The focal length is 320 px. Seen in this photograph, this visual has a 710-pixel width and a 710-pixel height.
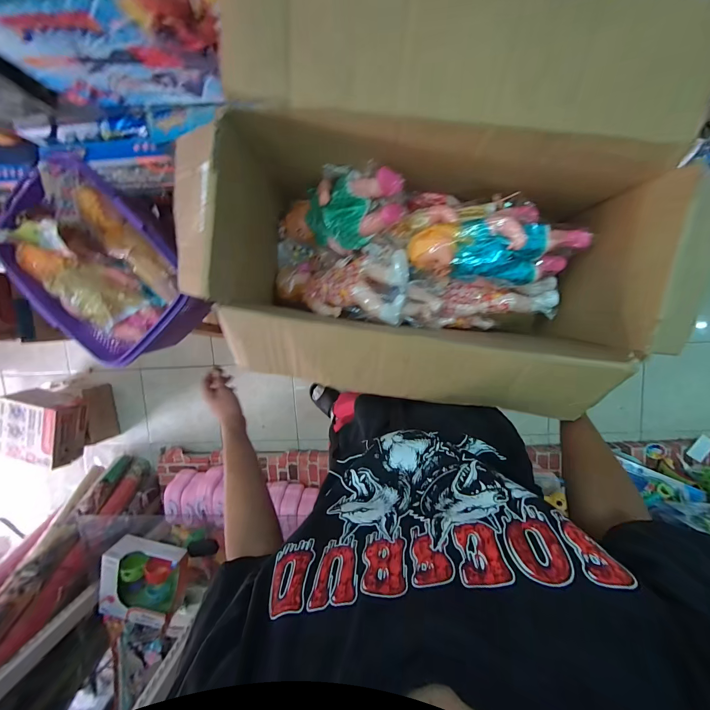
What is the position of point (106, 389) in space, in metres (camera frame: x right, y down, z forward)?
(-1.192, 0.164, 1.521)

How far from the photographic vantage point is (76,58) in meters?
0.496

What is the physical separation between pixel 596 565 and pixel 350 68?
0.595 meters

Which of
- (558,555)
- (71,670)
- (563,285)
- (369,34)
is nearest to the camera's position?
(558,555)

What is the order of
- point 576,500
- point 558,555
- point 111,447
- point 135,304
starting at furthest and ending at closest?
point 111,447 > point 135,304 > point 576,500 > point 558,555

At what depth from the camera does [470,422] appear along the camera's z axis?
47.6cm

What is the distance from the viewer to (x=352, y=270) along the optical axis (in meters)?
0.637

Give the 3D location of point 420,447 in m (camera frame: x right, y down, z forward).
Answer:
(0.081, 0.115, 0.394)

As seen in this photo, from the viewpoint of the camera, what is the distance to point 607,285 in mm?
536

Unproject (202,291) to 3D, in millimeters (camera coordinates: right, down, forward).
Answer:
(-237, -99, 493)

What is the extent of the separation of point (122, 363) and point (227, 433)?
0.885 feet

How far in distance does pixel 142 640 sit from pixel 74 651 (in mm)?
303

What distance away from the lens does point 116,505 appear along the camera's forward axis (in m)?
1.421

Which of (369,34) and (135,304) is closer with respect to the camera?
(369,34)

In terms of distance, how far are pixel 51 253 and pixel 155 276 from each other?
20.4cm

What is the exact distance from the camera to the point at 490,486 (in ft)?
1.052

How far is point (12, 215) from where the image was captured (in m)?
0.655

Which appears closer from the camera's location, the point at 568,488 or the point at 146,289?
the point at 568,488

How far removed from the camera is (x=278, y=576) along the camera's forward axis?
29.2 cm

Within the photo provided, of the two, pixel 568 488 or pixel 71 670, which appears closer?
pixel 568 488

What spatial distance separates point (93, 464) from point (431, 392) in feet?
6.289

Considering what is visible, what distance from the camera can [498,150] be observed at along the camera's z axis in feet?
1.562

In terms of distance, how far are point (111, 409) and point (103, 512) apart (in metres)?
0.472
